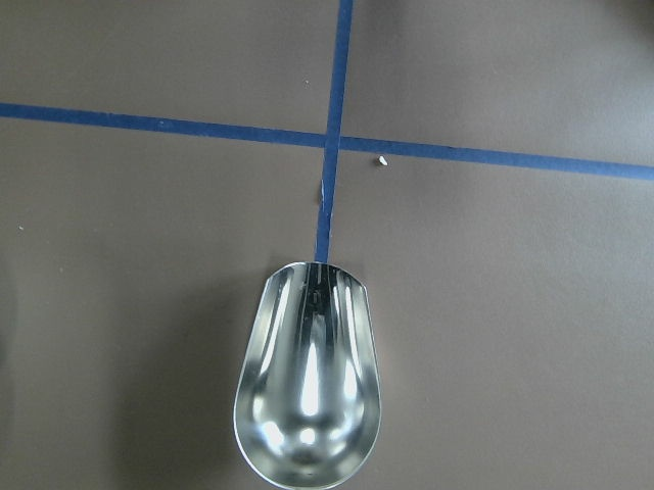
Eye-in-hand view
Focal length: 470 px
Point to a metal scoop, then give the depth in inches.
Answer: (308, 393), 12 inches
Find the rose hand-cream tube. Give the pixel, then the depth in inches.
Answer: Not in frame.
